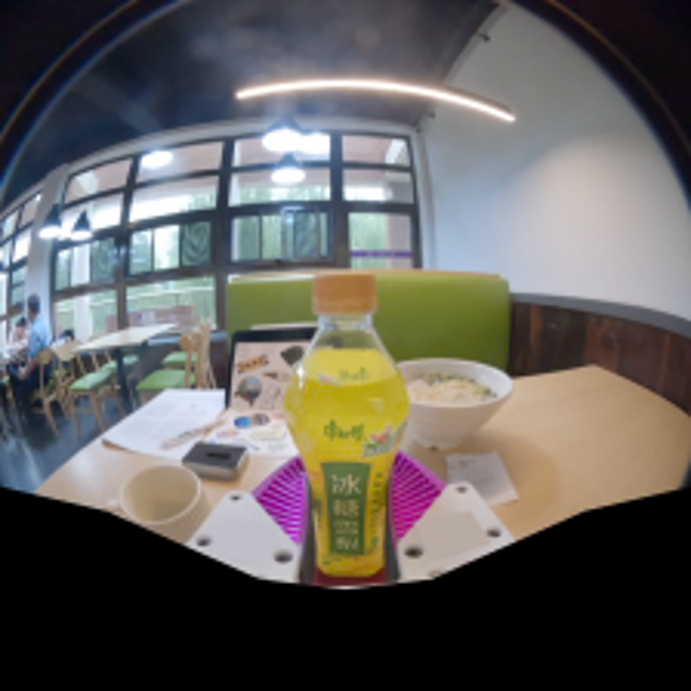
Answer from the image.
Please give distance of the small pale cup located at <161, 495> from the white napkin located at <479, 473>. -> about 36.1 centimeters
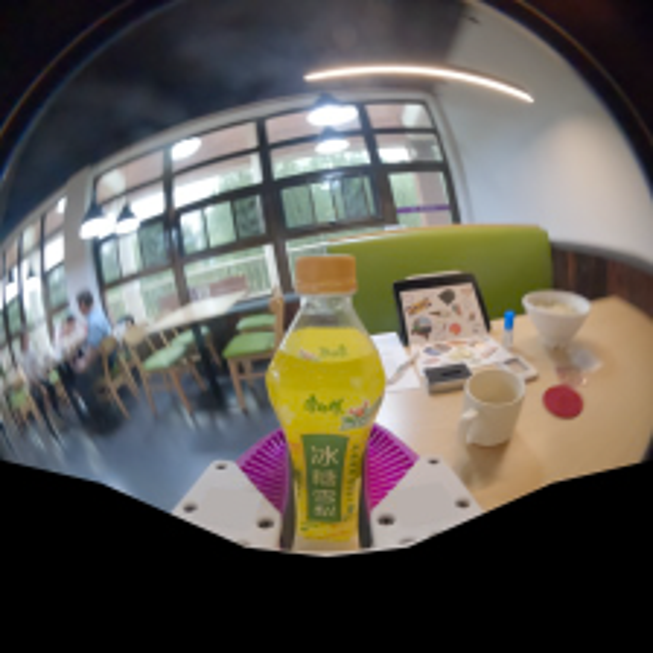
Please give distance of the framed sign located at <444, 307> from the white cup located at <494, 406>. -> about 44.0 centimeters
